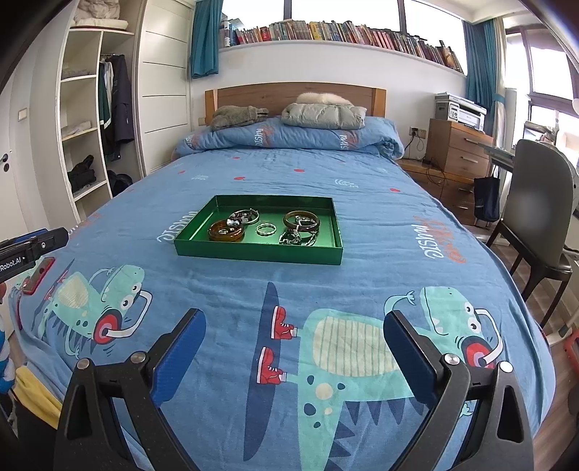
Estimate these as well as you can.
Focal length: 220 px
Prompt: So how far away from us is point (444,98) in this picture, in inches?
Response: 47.6

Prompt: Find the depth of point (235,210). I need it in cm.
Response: 53.8

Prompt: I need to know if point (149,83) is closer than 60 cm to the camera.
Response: No.

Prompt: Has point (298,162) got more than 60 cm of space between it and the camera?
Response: Yes.

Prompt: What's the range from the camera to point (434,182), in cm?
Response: 142.8

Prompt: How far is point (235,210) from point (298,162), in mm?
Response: 581

